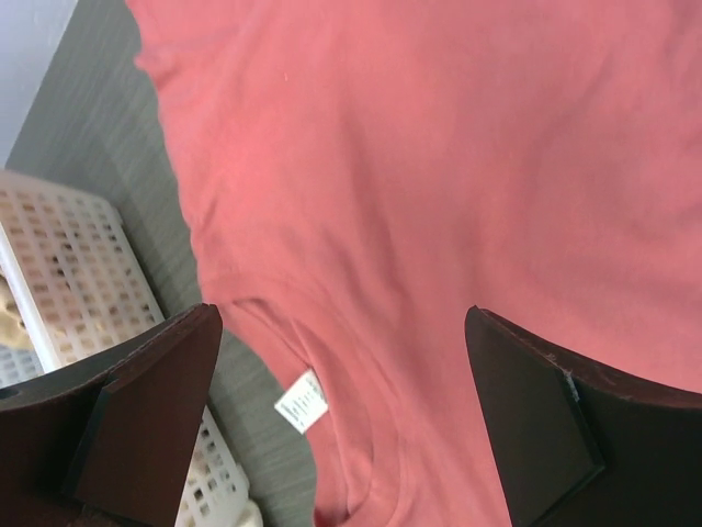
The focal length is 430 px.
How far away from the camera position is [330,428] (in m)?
0.267

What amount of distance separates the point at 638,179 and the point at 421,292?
0.356 feet

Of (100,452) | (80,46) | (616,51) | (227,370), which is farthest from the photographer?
(80,46)

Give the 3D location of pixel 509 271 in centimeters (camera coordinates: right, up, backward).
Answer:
(7.4, -0.3, -20.3)

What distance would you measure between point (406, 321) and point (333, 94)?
0.132 metres

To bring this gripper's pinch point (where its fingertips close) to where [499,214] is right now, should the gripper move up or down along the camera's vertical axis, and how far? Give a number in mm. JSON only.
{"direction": "up", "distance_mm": 42}

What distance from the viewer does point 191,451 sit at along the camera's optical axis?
12.6 cm

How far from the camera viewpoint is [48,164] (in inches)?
16.56

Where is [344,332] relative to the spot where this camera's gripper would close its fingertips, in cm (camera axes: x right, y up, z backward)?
(-0.1, -2.0, -10.2)

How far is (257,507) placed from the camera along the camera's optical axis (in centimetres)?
30.7

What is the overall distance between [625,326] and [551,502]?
120 millimetres

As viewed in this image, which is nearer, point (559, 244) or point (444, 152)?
point (559, 244)

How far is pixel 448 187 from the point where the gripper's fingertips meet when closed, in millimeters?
101

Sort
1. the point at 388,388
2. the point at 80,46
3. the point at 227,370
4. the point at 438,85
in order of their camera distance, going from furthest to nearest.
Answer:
the point at 80,46 → the point at 227,370 → the point at 388,388 → the point at 438,85

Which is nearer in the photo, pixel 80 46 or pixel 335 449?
pixel 335 449

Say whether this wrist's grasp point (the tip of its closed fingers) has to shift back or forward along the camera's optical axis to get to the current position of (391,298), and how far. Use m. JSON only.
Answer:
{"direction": "forward", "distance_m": 0.087}

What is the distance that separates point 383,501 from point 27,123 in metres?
0.485

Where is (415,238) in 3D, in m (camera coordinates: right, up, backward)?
(0.033, 0.014, -0.227)

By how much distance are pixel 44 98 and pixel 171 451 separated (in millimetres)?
445

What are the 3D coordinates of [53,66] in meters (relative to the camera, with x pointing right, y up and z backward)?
(-0.279, 0.186, -0.397)

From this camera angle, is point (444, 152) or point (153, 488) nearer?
point (153, 488)

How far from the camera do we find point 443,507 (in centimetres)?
23.4

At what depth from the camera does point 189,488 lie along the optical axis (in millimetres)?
270

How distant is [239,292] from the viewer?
0.288 m

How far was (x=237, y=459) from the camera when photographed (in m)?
0.323

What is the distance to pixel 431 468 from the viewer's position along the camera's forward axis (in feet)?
0.770

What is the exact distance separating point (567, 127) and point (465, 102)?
1.88 inches
